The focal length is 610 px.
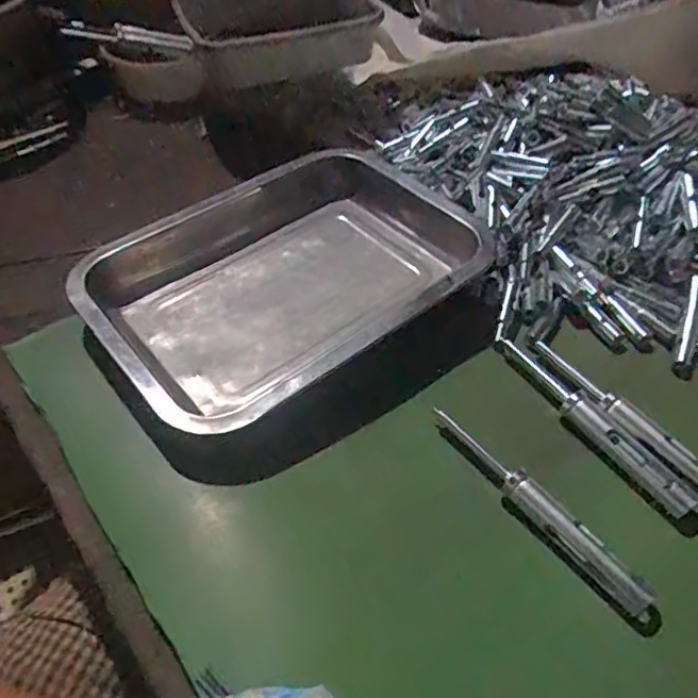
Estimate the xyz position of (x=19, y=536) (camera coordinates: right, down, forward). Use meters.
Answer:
(-0.489, 0.279, 0.899)

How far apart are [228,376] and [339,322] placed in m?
0.09

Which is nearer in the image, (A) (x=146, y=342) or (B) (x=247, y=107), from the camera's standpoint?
(A) (x=146, y=342)

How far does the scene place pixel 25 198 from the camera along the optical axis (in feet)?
1.97

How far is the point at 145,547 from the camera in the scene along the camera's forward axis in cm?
53.7

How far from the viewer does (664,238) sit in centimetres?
43.5

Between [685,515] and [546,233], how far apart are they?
0.22 meters

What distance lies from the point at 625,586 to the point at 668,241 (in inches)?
9.99

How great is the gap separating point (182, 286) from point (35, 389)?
126 mm

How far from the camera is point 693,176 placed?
1.452 ft

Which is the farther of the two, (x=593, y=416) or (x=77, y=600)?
(x=77, y=600)

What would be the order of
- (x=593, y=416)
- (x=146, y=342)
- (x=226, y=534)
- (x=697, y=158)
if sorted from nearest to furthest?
1. (x=593, y=416)
2. (x=146, y=342)
3. (x=697, y=158)
4. (x=226, y=534)

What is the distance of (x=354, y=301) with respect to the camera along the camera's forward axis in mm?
437

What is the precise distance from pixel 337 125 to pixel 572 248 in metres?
0.28

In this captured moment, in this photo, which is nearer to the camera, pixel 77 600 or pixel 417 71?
pixel 77 600

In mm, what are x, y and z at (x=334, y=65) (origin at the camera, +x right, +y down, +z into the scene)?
(-13, -266, 568)

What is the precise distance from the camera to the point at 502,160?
0.49m

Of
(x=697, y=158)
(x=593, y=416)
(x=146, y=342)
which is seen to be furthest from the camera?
(x=697, y=158)

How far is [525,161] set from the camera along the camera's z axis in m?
0.48

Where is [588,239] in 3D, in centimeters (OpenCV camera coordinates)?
(17.7, -8.1, 44.7)

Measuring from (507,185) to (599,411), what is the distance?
19.8 cm

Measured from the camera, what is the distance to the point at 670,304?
430mm

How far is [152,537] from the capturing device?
536 millimetres
